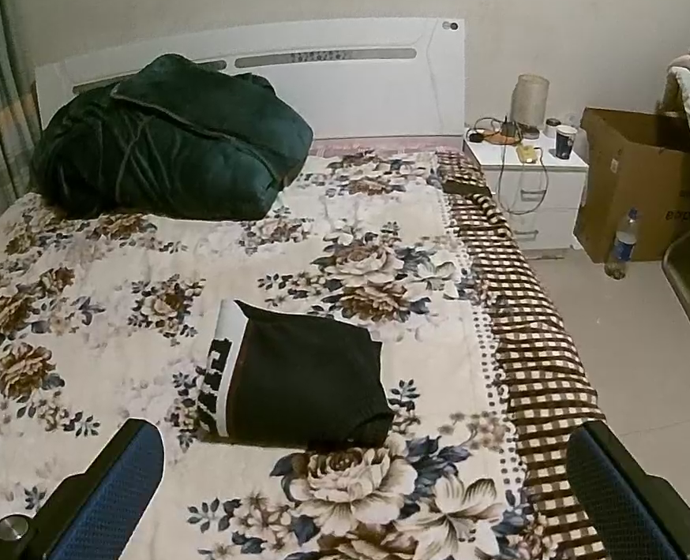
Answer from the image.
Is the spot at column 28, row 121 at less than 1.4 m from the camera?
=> no
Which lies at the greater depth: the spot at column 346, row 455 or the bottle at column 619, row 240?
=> the bottle at column 619, row 240
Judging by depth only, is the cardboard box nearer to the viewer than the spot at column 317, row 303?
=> no
